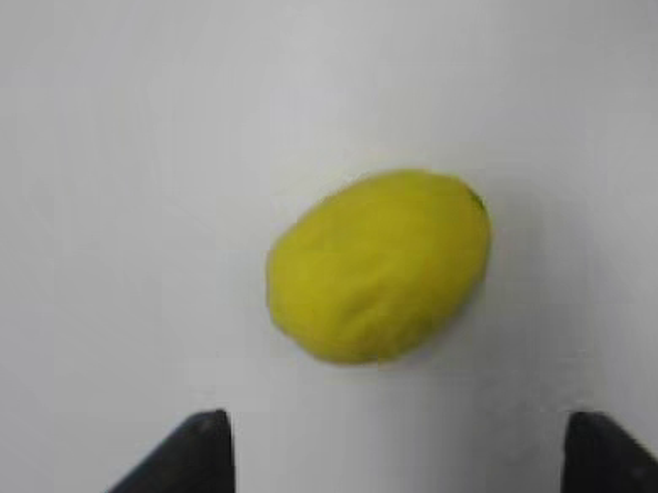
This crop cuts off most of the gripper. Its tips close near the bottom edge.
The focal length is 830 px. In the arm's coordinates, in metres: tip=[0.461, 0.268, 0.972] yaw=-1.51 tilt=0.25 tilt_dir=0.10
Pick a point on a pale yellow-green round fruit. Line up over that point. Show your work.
Pale yellow-green round fruit: pixel (378, 265)
Where the gripper would land: (396, 294)
Offset right in the image ≈ -0.006 m
Offset up in the image ≈ 0.010 m
Image right, in the arm's axes = (cos(yaw), sin(yaw)) = (cos(-1.51), sin(-1.51)) = (0.061, -0.998)
Image up, in the arm's axes = (-sin(yaw), cos(yaw)) = (0.998, 0.061)
Move = offset right * image right + offset up * image up = -0.006 * (0.061, -0.998) + 0.010 * (0.998, 0.061) = (0.010, 0.007) m
Goal = tip + move = (0.461, 0.268) + (0.010, 0.007) = (0.471, 0.275) m
Distance to move = sqrt(0.010^2 + 0.007^2) = 0.012 m
Already lined up (within 0.02 m)? 0.012 < 0.02, so yes
